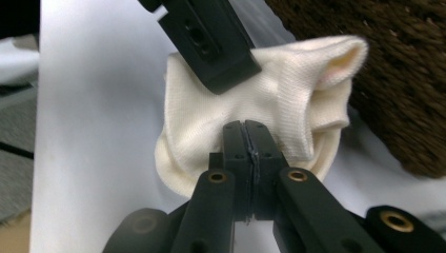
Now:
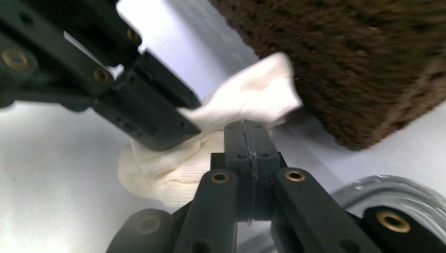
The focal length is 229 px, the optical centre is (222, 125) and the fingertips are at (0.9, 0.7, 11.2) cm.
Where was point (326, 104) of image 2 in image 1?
[401, 126]
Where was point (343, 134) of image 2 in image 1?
[416, 160]
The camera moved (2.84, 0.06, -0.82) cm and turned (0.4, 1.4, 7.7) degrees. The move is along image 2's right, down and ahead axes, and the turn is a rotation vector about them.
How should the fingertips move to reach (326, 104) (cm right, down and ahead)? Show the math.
Same point in image 1: (401, 126)
Lens distortion: small
Corrected for the turn = (401, 126) rotated by (-0.4, -1.4, -7.7) degrees = (391, 104)
Shift in x = 391 - 326 = 65 px
Pixels from centre = 391 - 222 = 169 px
Depth = (focal length · move right - pixels from centre · move ahead) / shift = (229 · 2.84 - 169 · (-0.82)) / 65 = (650.36 - (-138.58)) / 65 = 788.94 / 65 = 12.1 cm
Right of the camera = (x - centre x) · depth / focal length = (326 - 222) · 12.1 / 229 = 5.5 cm
Down from the camera = (y - centre y) · depth / focal length = (104 - 125) · 12.1 / 229 = -1.1 cm
Offset = (right, down, depth) - fingertips = (5.5, -1.1, 12.1) - (0.9, 0.7, 11.2) = (4.6, -1.8, 0.9) cm
If I closed now, would that point be between the fingertips? maybe
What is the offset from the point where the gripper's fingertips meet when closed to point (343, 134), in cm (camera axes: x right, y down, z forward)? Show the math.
Same point in image 1: (416, 160)
Lens distortion: small
Corrected for the turn = (416, 160) rotated by (-0.4, -1.4, -7.7) degrees = (410, 135)
Shift in x = 410 - 343 = 67 px
Pixels from centre = 410 - 222 = 188 px
Depth = (focal length · move right - pixels from centre · move ahead) / shift = (229 · 2.84 - 188 · (-0.82)) / 67 = (650.36 - (-154.16)) / 67 = 804.52 / 67 = 12.0 cm
Right of the camera = (x - centre x) · depth / focal length = (343 - 222) · 12.0 / 229 = 6.3 cm
Down from the camera = (y - centre y) · depth / focal length = (134 - 125) · 12.0 / 229 = 0.5 cm
Offset = (right, down, depth) - fingertips = (6.3, 0.5, 12.0) - (0.9, 0.7, 11.2) = (5.4, -0.2, 0.8) cm
If I closed now, would that point be between the fingertips? no
